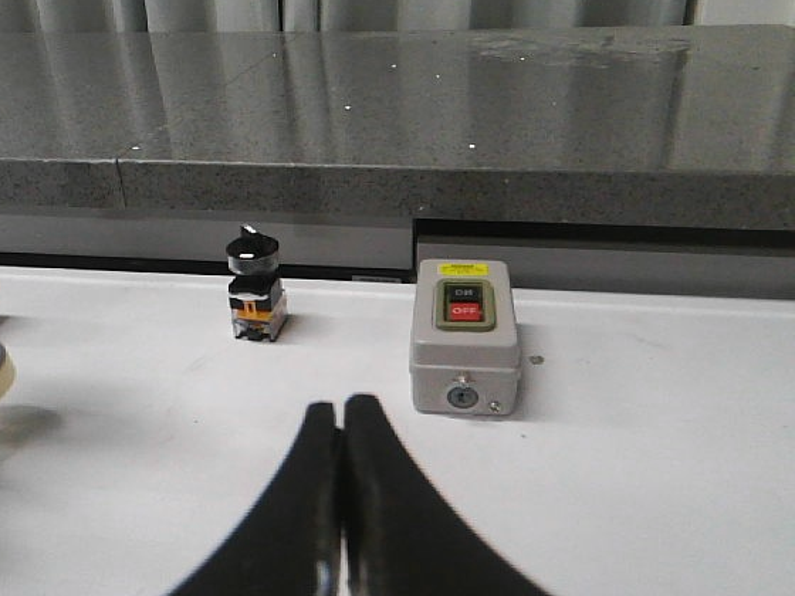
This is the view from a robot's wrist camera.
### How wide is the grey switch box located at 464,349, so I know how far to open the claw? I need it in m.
Approx. 0.056 meters

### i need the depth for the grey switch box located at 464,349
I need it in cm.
Approx. 37.1 centimeters

